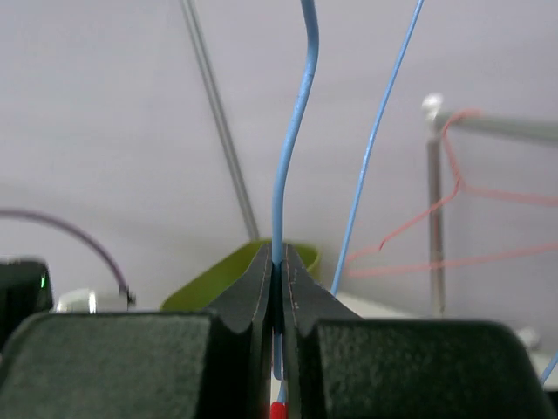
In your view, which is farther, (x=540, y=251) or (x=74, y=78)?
(x=74, y=78)

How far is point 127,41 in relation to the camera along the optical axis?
0.84 meters

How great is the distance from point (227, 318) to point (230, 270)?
92.5 cm

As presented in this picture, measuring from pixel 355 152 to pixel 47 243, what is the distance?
72.7 cm

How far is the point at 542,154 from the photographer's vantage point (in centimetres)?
54.8

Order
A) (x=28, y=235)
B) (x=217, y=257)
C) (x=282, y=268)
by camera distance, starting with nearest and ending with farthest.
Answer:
1. (x=282, y=268)
2. (x=28, y=235)
3. (x=217, y=257)

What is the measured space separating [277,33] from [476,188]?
556mm

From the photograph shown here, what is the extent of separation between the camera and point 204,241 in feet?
3.48

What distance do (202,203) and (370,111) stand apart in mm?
568

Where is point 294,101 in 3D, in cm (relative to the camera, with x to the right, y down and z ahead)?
(3.5, -28.0, 84.7)

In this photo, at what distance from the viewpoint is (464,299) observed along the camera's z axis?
74.8 cm

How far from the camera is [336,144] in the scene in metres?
0.82

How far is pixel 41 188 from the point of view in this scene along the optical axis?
29.07 inches

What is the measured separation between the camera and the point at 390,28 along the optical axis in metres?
0.63

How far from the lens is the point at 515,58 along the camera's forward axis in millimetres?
526

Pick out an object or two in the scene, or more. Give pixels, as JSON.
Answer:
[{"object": "blue wire", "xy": [289, 147]}]

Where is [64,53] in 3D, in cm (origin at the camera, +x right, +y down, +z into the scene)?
(-47.8, -35.6, 74.7)

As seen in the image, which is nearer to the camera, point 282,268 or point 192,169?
point 282,268
